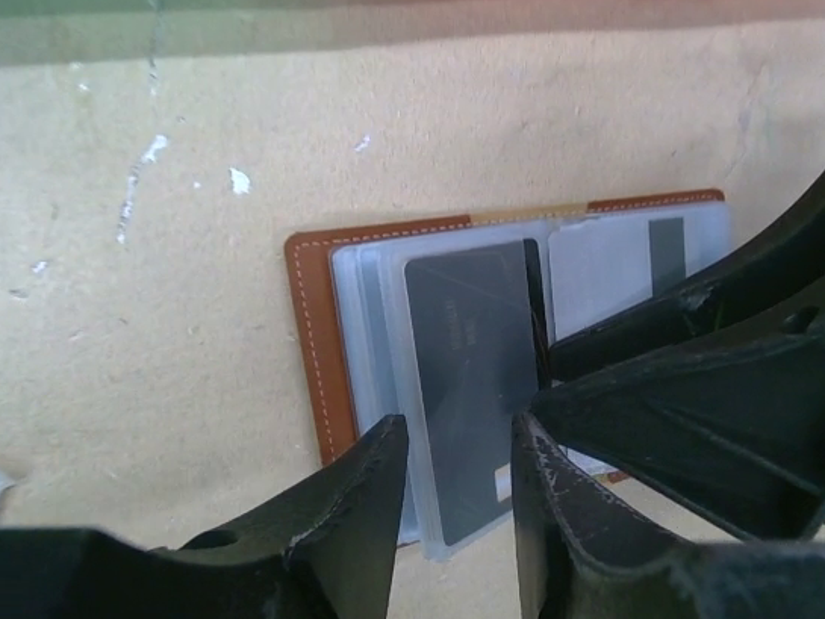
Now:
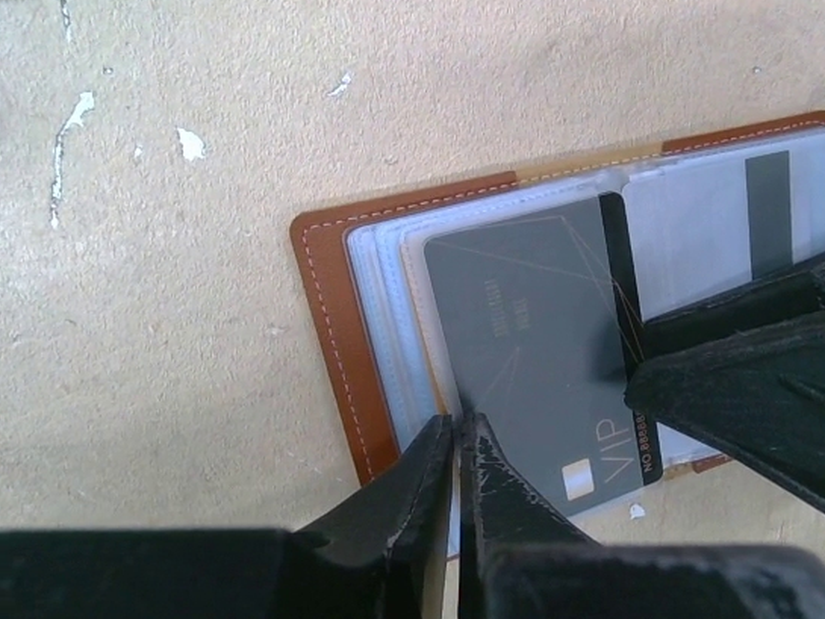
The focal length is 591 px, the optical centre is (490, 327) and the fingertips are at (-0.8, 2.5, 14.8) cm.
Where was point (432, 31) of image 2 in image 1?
[434, 107]
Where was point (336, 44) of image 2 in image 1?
[361, 112]
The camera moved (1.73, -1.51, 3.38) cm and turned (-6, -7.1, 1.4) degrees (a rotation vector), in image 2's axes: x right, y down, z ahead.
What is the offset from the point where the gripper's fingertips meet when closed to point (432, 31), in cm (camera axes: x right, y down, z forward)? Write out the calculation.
Same point in image 1: (434, 107)
Lens distortion: small
Corrected for the turn = (434, 107) rotated by (6, 7.1, -1.4) degrees = (500, 35)
Shift in x = 500 - 432 = 68 px
Pixels from centre = 500 - 490 = 10 px
Depth = (focal length * move right - pixels from centre * move ahead) / shift = (591 * 1.73 - 10 * 3.38) / 68 = (1022.43 - 33.8) / 68 = 988.63 / 68 = 14.5 cm
Right of the camera = (x - centre x) * depth / focal length = (432 - 490) * 14.5 / 591 = -1.4 cm
Down from the camera = (y - centre y) * depth / focal length = (31 - 327) * 14.5 / 591 = -7.3 cm
Offset = (right, down, depth) - fingertips = (-1.4, -7.3, 14.5) - (-0.8, 2.5, 14.8) = (-0.6, -9.8, -0.3) cm
Is that point where the fingertips would close? no
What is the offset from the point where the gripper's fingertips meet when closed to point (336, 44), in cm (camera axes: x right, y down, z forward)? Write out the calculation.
Same point in image 1: (361, 112)
Lens distortion: small
Corrected for the turn = (361, 112) rotated by (6, 7.1, -1.4) degrees = (426, 47)
Shift in x = 426 - 336 = 90 px
Pixels from centre = 426 - 490 = -64 px
Depth = (focal length * move right - pixels from centre * move ahead) / shift = (591 * 1.73 - (-64) * 3.38) / 90 = (1022.43 - (-216.32)) / 90 = 1238.75 / 90 = 13.8 cm
Right of the camera = (x - centre x) * depth / focal length = (336 - 490) * 13.8 / 591 = -3.6 cm
Down from the camera = (y - centre y) * depth / focal length = (44 - 327) * 13.8 / 591 = -6.6 cm
Offset = (right, down, depth) - fingertips = (-3.6, -6.6, 13.8) - (-0.8, 2.5, 14.8) = (-2.8, -9.1, -1.0) cm
Is that point where the fingertips would close? no
